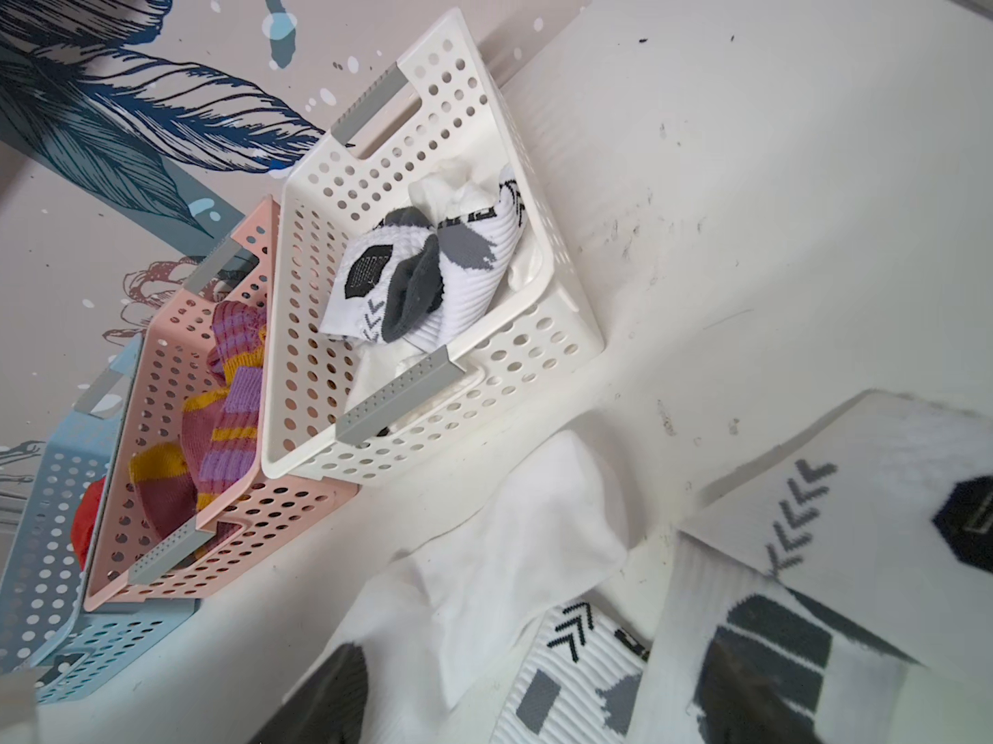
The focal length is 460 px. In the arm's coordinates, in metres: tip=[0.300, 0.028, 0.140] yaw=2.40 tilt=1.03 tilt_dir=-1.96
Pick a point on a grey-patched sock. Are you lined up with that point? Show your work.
Grey-patched sock: at (680, 637)
Spot straight below the gripper: (672, 663)
Offset right in the picture ~ 0.005 m
Offset up in the picture ~ 0.008 m
Picture right, in the arm's axes = (cos(yaw), sin(yaw)) = (cos(2.40), sin(2.40)) = (-0.737, 0.675)
Picture up, in the arm's axes = (-sin(yaw), cos(yaw)) = (-0.675, -0.737)
Move = offset right * picture right + offset up * picture up = 0.005 * (-0.737, 0.675) + 0.008 * (-0.675, -0.737) = (-0.009, -0.003) m
Goal = tip + move = (0.300, 0.028) + (-0.009, -0.003) = (0.291, 0.025) m
Distance to move = sqrt((-0.009)**2 + (-0.003)**2) = 0.009 m
Lined up (within 0.02 m)? 0.009 < 0.02, so yes
